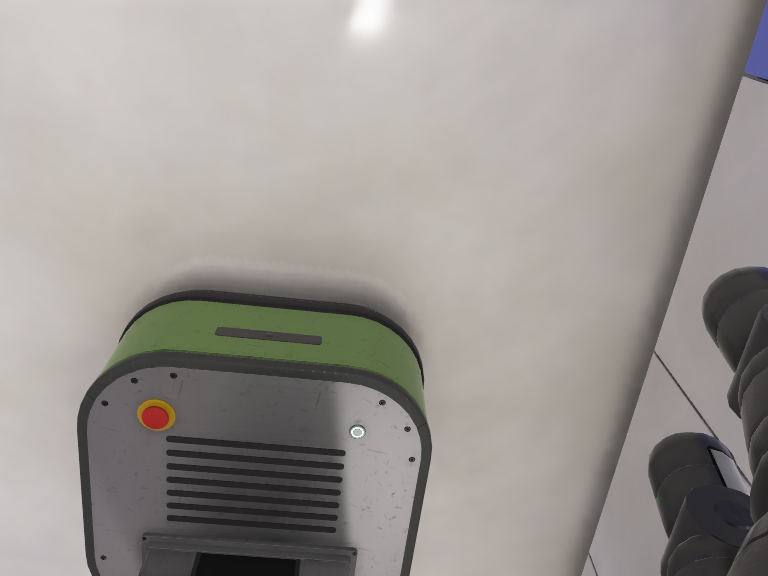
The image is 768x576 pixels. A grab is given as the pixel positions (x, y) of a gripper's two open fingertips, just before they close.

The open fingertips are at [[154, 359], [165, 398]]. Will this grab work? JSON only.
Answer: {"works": false, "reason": "misses"}

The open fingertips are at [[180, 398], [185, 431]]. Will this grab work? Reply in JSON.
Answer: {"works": false, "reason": "misses"}

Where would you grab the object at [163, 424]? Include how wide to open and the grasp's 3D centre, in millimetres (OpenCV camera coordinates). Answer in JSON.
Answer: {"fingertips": [[136, 406], [177, 422]], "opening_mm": 53, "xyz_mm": [-285, 159, 899]}

